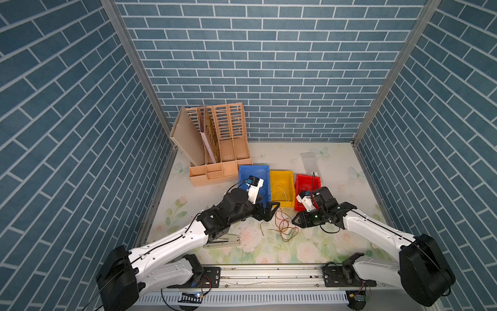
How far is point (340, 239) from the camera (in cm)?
85.6
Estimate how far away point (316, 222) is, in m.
0.74
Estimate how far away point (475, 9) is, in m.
0.59
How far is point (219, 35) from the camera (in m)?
0.80
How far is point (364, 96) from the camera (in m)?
1.03
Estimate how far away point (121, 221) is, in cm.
78.0
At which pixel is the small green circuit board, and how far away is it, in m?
(361, 298), 0.717 m
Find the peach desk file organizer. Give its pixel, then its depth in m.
(227, 122), 1.119 m
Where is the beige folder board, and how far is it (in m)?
(184, 131), 0.990 m
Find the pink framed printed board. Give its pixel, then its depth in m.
(208, 135), 0.906 m
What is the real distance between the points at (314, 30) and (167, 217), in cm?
105.9
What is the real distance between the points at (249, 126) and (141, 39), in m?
0.66
